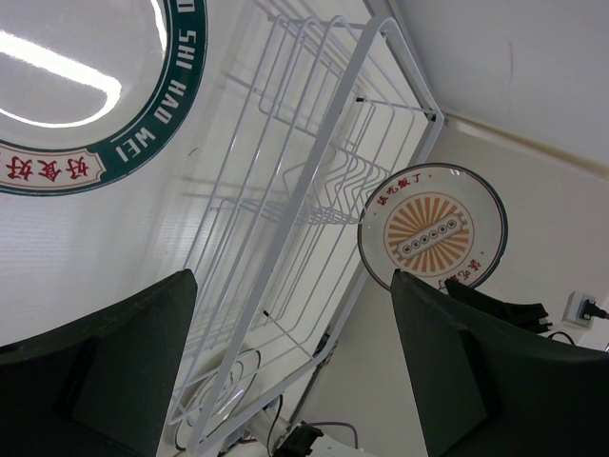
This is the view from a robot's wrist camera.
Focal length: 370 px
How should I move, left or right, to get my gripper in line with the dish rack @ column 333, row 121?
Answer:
right
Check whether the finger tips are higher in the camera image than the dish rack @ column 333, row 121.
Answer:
no
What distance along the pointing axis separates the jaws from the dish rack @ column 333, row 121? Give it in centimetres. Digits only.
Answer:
14.0
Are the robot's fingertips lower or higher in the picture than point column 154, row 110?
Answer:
lower
